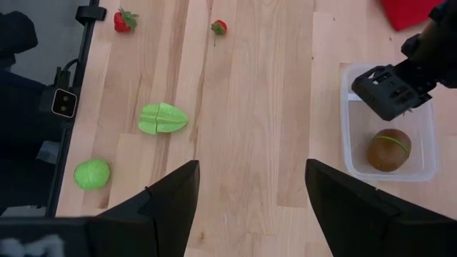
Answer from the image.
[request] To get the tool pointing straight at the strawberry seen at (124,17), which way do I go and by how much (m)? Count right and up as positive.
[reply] -0.199, 0.101
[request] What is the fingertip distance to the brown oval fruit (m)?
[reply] 0.306
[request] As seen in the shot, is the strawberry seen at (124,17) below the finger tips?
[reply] no
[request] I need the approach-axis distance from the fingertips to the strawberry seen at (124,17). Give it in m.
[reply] 0.364
